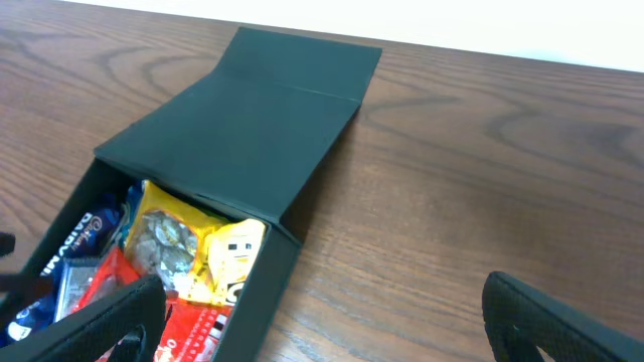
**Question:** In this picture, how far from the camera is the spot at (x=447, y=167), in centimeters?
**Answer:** Somewhere near 31.5 centimeters.

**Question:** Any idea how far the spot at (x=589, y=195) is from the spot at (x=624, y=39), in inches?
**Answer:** 6.5 inches or so.

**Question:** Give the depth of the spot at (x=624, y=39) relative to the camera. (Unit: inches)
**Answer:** Roughly 12.3 inches.

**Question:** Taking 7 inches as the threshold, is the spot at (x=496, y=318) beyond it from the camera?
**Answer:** No

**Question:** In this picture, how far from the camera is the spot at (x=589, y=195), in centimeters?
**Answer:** The depth is 28.0 centimeters.

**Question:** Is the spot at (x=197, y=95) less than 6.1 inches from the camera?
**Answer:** No

